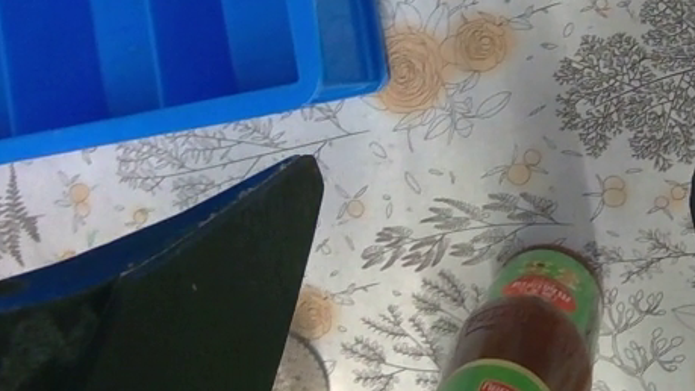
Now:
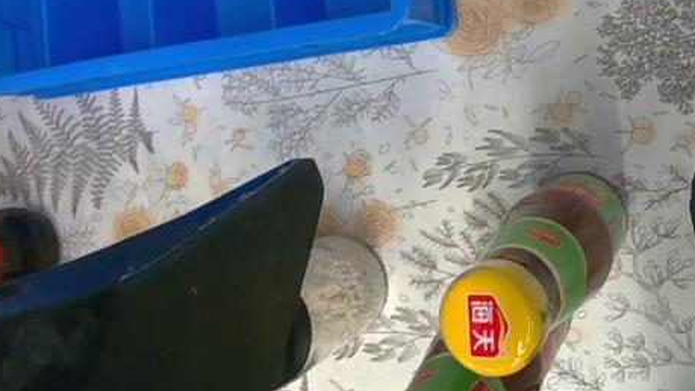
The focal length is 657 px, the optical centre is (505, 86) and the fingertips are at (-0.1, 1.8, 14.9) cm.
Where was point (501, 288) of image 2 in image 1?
out of view
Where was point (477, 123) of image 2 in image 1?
[421, 191]
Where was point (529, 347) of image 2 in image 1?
out of view
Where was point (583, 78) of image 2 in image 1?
[542, 133]
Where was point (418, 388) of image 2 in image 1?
out of view
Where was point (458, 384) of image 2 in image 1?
out of view
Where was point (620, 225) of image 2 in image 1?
[594, 303]
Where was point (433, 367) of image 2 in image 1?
out of view
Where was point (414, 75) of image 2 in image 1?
[343, 137]
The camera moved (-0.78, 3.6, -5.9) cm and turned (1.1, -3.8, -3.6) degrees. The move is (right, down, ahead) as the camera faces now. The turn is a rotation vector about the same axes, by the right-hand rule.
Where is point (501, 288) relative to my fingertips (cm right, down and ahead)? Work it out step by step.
In image 1: out of view, so can't triangulate
Depth by eye ≈ 19.5 cm
Right of the camera = (x - centre x) · depth / focal length = (501 - 505) · 19.5 / 657 = -0.1 cm
Down from the camera = (y - centre y) · depth / focal length = (288 - 86) · 19.5 / 657 = 6.0 cm
Offset = (right, down, depth) - fingertips = (-0.1, 6.0, 19.5) - (-0.1, 1.8, 14.9) = (0.0, 4.2, 4.6) cm
Would the fingertips close on that exact spot? no
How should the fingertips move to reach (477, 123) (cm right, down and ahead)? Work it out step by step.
In image 1: (421, 191)
Lens distortion: small
Corrected for the turn = (421, 191) rotated by (-1.1, 3.8, 3.6) degrees = (458, 199)
Parallax in y = 199 - 123 = 76 px
Pixels from centre = 199 - 86 = 113 px
Depth = (focal length · move down - pixels from centre · move ahead) / parallax = (657 · 3.6 - 113 · (-5.9)) / 76 = (2365.2 - (-666.7)) / 76 = 3031.9 / 76 = 39.9 cm
Right of the camera = (x - centre x) · depth / focal length = (477 - 505) · 39.9 / 657 = -1.7 cm
Down from the camera = (y - centre y) · depth / focal length = (123 - 86) · 39.9 / 657 = 2.2 cm
Offset = (right, down, depth) - fingertips = (-1.7, 2.2, 39.9) - (-0.1, 1.8, 14.9) = (-1.6, 0.4, 25.0) cm
Would the fingertips close on that exact spot? no
